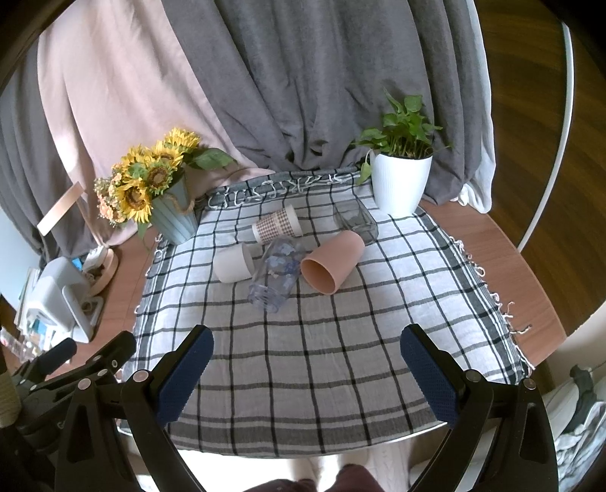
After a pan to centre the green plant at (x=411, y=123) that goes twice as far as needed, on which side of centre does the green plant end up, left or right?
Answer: Left.
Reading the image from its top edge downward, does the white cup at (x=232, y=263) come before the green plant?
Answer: No.
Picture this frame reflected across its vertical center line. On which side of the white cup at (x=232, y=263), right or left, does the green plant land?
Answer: Left.
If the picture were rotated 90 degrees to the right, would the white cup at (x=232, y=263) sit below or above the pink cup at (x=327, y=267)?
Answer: Above.
